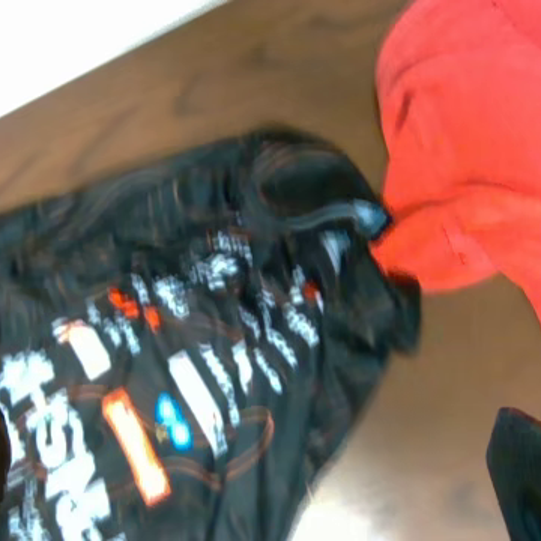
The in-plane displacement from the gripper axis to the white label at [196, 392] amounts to 5.0 centimeters left and 22.8 centimeters down.
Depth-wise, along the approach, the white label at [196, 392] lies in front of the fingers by 29.9 centimeters.
